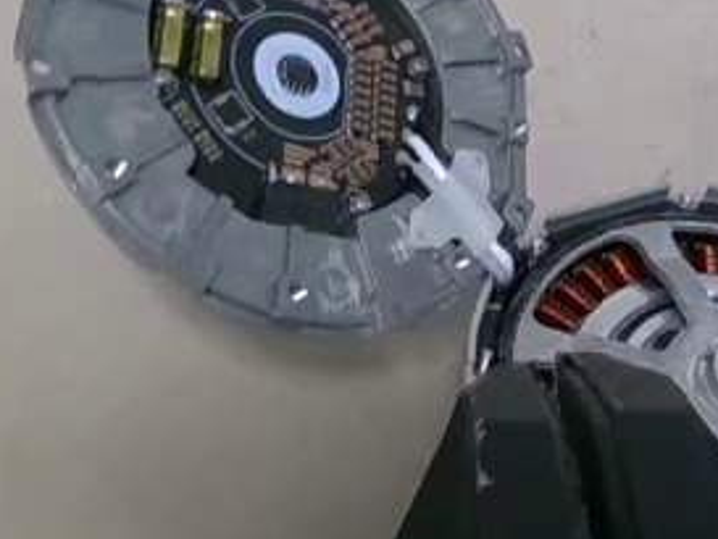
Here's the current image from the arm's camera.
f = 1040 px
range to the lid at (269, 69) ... 0.156 metres
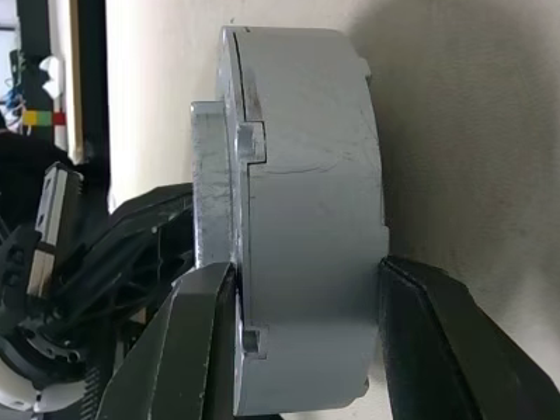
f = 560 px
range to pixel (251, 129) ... 0.095 metres
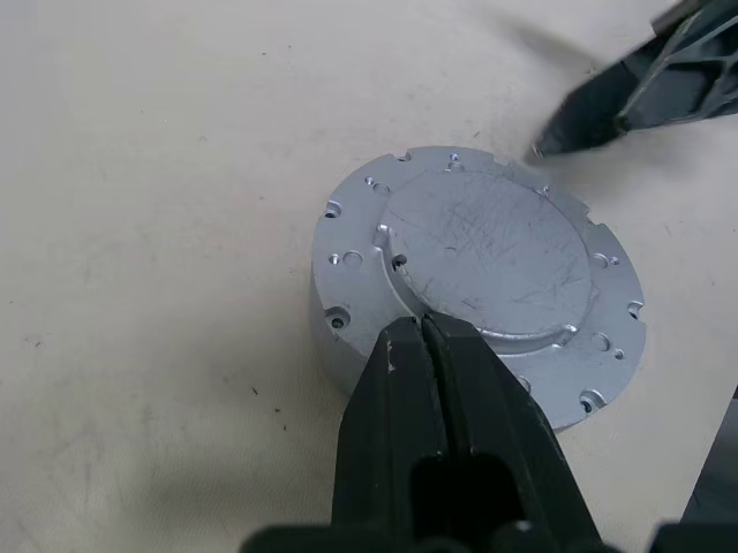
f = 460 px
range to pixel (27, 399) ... 0.119 metres
